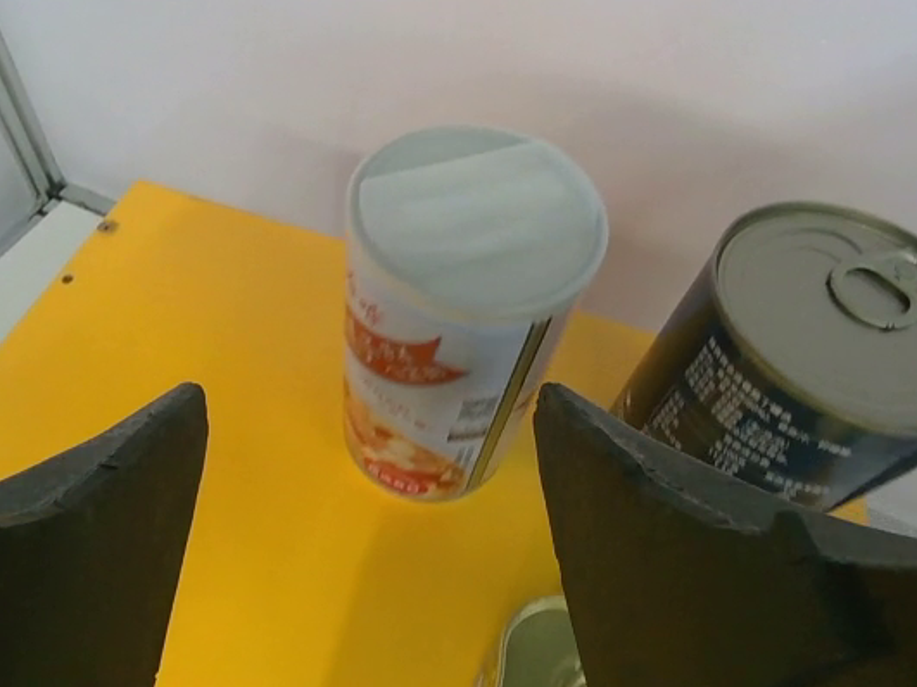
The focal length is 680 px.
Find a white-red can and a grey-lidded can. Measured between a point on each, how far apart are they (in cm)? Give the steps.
White-red can: pixel (474, 223), depth ≈ 16.6 cm
Grey-lidded can: pixel (781, 375), depth ≈ 16.4 cm
Difference across the image ≈ 8.4 cm
Depth difference = 16.6 − 16.4 = 0.2 cm
Total distance = √(difference across the image² + depth difference²) = √(8.4² + 0.2²) = 8.4 cm
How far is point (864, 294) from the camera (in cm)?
18.1
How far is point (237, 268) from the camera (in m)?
0.311
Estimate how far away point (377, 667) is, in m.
0.217
